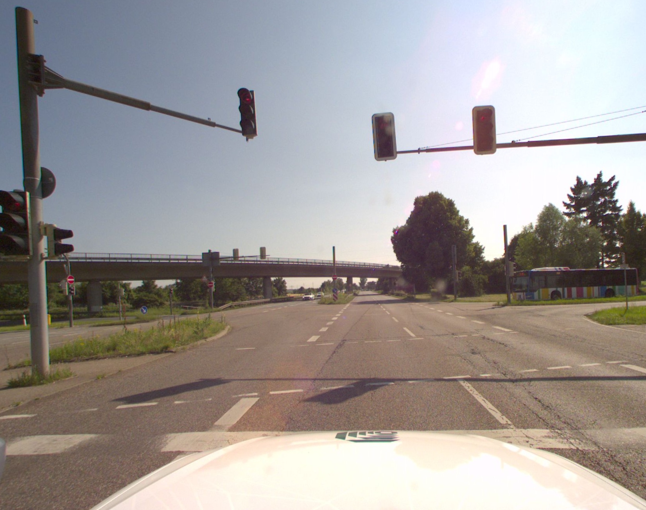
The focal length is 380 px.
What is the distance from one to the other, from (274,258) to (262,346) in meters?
58.7

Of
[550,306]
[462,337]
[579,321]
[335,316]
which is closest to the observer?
[462,337]

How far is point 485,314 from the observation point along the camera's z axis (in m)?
19.9

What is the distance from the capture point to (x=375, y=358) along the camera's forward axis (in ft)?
27.0

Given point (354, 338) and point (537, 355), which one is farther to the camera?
point (354, 338)

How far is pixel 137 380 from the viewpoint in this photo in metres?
6.93

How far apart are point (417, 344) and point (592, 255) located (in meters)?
44.2

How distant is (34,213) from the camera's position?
7.53 m

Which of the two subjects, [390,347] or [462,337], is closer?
[390,347]

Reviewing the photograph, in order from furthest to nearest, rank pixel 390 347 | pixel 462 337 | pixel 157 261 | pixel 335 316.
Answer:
pixel 157 261
pixel 335 316
pixel 462 337
pixel 390 347

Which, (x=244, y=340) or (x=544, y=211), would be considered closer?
(x=244, y=340)

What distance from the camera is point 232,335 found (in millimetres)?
13821

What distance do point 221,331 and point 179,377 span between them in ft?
25.1

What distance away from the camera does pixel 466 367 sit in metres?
6.85

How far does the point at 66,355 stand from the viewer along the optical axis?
9964 mm

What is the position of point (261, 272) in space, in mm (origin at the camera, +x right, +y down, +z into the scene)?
(-11023, 3236, 70972)

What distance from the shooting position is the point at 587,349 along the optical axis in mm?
8027

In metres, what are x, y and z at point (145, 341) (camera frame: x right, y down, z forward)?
(-4.86, 2.39, 10.89)

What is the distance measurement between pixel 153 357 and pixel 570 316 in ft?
57.6

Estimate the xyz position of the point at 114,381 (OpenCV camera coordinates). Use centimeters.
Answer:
(-366, 222, 696)

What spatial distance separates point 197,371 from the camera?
7505mm

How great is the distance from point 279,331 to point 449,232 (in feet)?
131

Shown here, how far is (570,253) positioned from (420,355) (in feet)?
141
